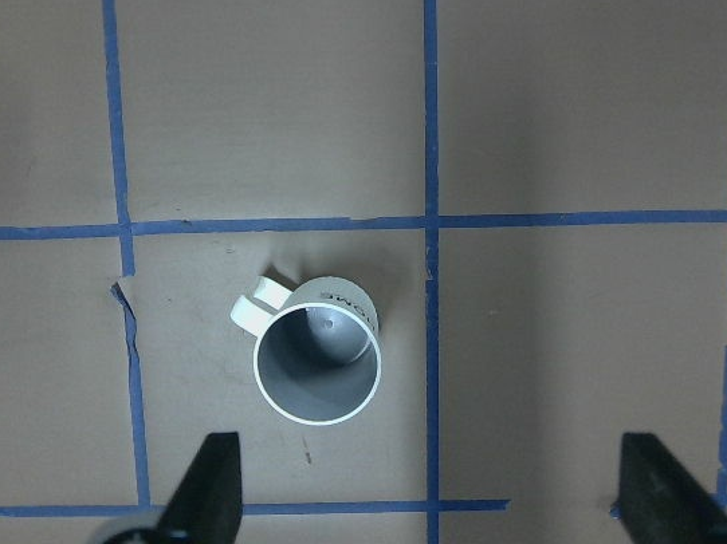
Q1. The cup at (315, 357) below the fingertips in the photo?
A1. No.

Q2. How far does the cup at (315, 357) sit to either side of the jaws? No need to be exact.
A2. 6 cm left.

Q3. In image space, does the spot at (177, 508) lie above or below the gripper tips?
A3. Below.

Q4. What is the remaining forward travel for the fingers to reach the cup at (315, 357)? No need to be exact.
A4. 33 cm.

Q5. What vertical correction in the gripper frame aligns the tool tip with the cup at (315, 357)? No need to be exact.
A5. 9 cm down.

